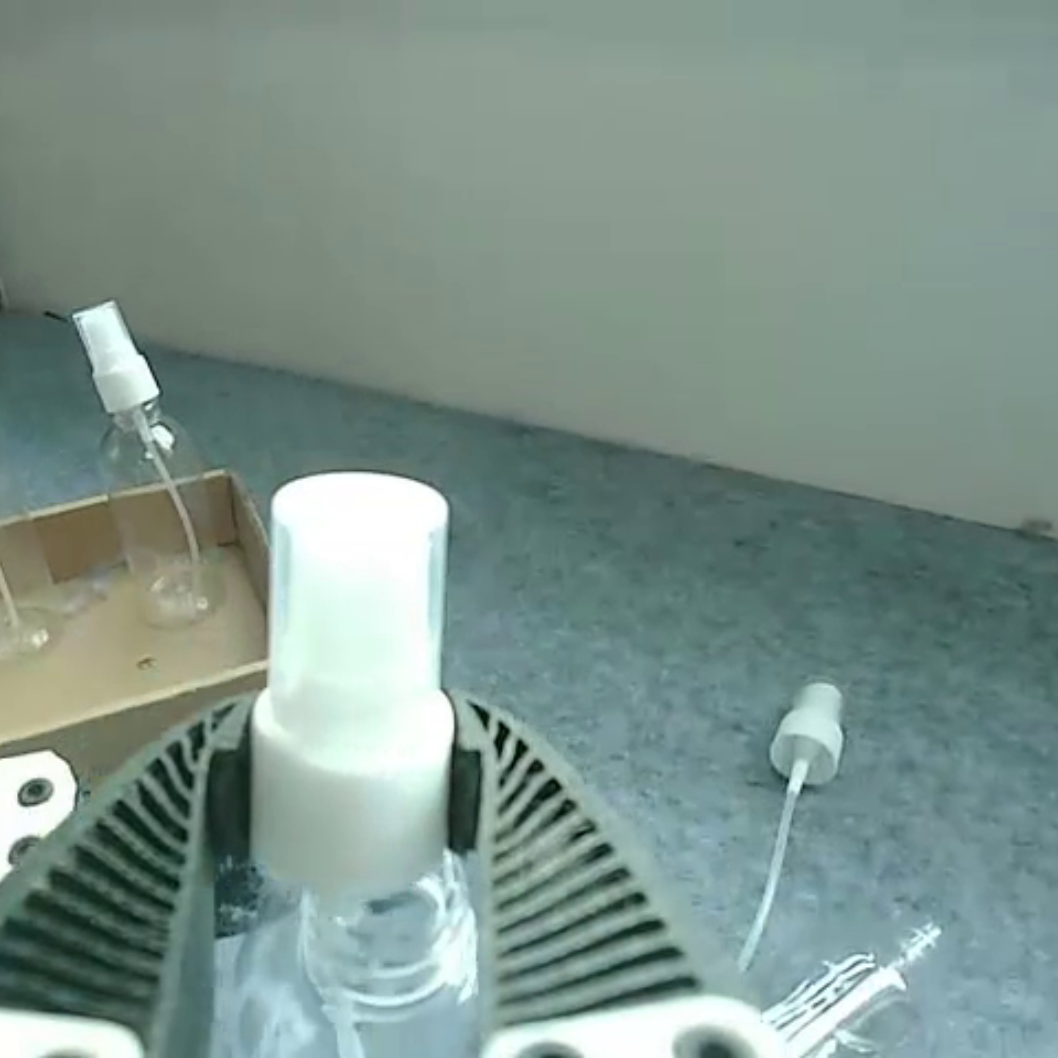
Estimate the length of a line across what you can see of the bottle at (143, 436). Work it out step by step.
Physical span ≈ 14.7 cm
Opposite edges: (107, 302), (195, 623)
Span in the image = √((195 − 107)² + (623 − 302)²) = 333 px
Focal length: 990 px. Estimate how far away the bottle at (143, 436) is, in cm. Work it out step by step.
Depth = focal length × physical span ÷ span in the image = 990 × 14.7 ÷ 333 = 43.7 cm
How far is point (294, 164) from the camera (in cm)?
58.1
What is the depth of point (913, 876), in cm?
32.6
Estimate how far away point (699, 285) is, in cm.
49.2
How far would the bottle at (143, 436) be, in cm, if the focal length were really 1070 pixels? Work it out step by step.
Depth = focal length × physical span ÷ span in the image = 1070 × 14.7 ÷ 333 = 47.2 cm
